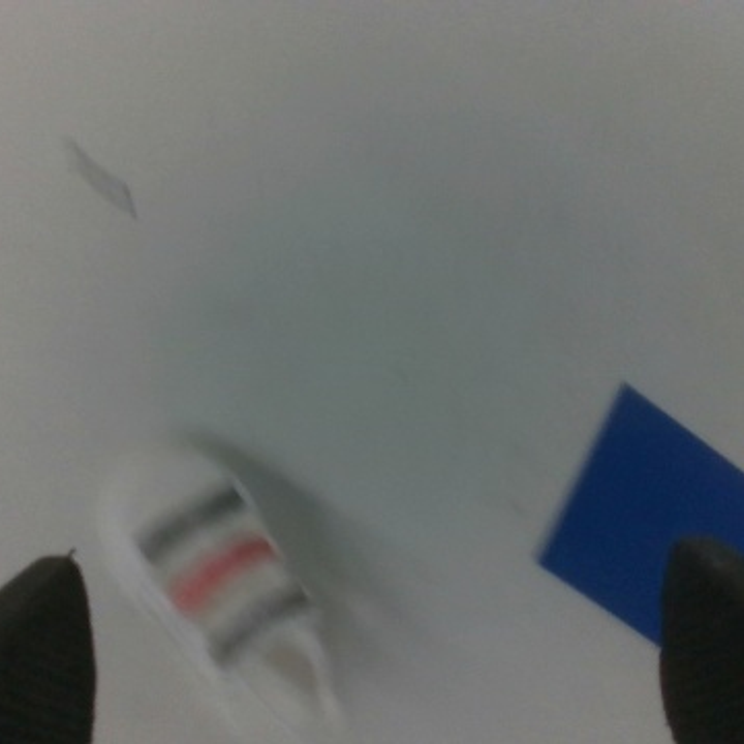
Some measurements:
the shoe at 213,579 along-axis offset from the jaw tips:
0.18 meters
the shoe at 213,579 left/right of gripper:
left
